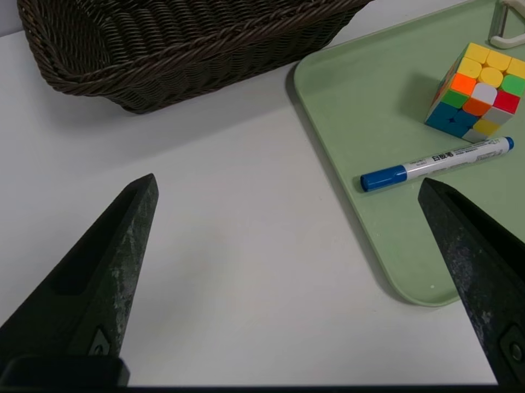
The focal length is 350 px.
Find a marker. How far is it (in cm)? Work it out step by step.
Pixel: (436, 163)
Endpoints: (360, 184), (513, 142)
Size in pixels = √((513 - 360)² + (184 - 142)²) = 159 px
True size ≈ 14.6 cm
Depth = focal length × true size / size in pixels = 350 × 14.6 / 159 = 32.1 cm
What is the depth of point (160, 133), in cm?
35.6
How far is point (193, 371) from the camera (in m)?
0.282
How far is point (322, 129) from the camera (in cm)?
34.7
